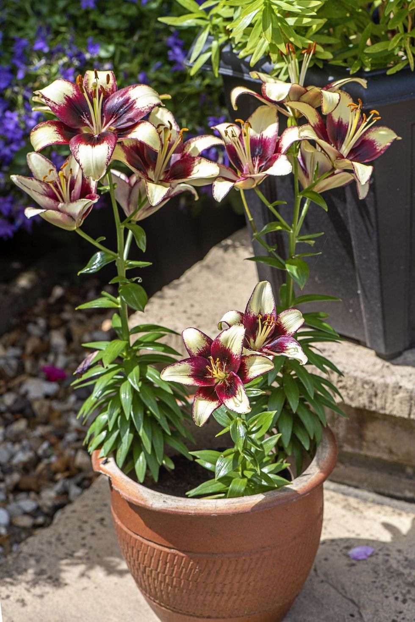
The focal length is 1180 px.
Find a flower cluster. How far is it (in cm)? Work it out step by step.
Pixel: (236, 353)
Endpoints: (192, 409), (297, 309)
Span in the image = sqrt((297 - 192)**2 + (409 - 309)**2) = 145 px
Real span ~ 16.0 cm
Depth = focal length * real span / span in the image = 1180 * 16.0 / 145 = 130.2 cm
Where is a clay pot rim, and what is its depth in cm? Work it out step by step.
Pixel: (222, 505)
Endpoints: (114, 489), (329, 474)
Span in the image = sqrt((329 - 114)**2 + (489 - 474)**2) = 216 px
Real span ~ 25.7 cm
Depth = focal length * real span / span in the image = 1180 * 25.7 / 216 = 140.4 cm
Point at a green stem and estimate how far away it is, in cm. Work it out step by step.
Pixel: (119, 257)
Endpoints: (108, 170), (128, 342)
Span in the image = sqrt((128 - 108)**2 + (342 - 170)**2) = 173 px
Real span ~ 21.0 cm
Depth = focal length * real span / span in the image = 1180 * 21.0 / 173 = 143.2 cm
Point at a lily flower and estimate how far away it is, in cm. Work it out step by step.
Pixel: (295, 86)
Endpoints: (232, 90), (366, 84)
Span in the image = sqrt((366 - 232)**2 + (90 - 84)**2) = 134 px
Real span ~ 15.6 cm
Depth = focal length * real span / span in the image = 1180 * 15.6 / 134 = 137.4 cm
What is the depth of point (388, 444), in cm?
177.0
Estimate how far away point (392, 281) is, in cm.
165.0
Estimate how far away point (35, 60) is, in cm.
208.7
